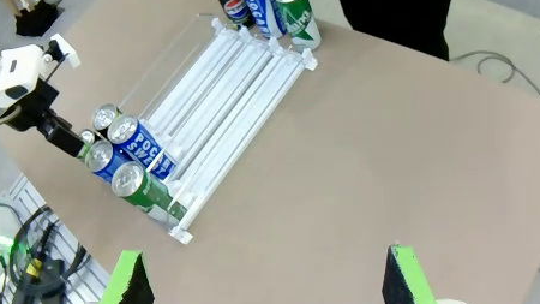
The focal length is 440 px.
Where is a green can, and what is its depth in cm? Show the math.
Position in the image: (133, 184)
Edge pixels: (138, 206), (160, 182)
Size in the image = sqrt((160 - 138)^2 + (206 - 182)^2) = 33 px
Actual size: about 4.6 cm
Distance = focal length * actual size / size in the image = 440 * 4.6 / 33 = 61.3 cm
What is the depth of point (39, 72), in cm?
50.9
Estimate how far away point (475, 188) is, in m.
0.561
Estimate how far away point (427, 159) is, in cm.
60.6
